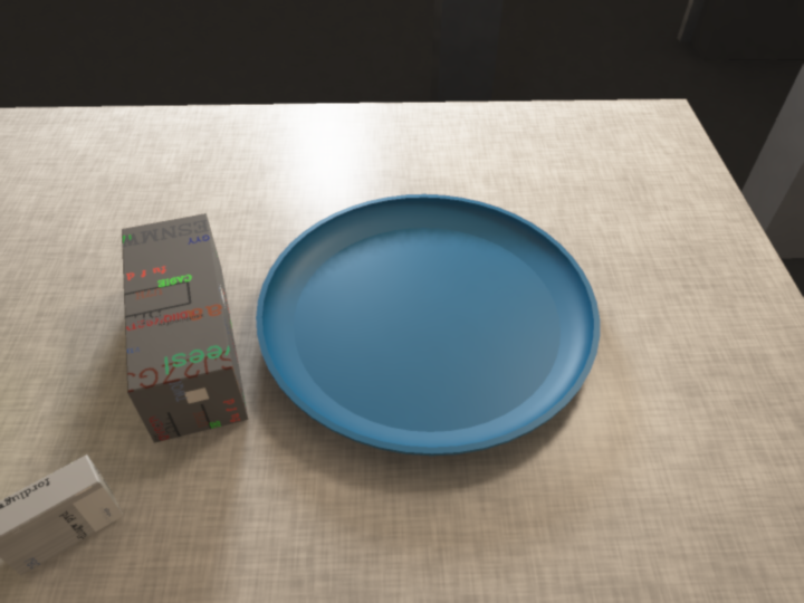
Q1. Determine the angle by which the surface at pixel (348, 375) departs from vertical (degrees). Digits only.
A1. 90

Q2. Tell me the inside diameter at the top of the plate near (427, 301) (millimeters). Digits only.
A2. 226

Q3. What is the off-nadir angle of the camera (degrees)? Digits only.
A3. 42

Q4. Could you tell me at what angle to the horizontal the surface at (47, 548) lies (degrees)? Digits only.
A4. 90

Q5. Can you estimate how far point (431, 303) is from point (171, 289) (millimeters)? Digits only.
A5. 178

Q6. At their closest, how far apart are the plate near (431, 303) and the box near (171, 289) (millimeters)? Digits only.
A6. 16

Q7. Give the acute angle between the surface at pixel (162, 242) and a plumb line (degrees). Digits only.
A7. 90

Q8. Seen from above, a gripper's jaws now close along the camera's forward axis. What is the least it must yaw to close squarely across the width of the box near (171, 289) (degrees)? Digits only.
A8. 73

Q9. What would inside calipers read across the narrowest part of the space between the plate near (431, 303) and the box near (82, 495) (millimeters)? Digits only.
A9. 110

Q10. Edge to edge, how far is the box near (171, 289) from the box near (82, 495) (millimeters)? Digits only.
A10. 35

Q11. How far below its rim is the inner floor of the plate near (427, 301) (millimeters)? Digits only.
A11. 16

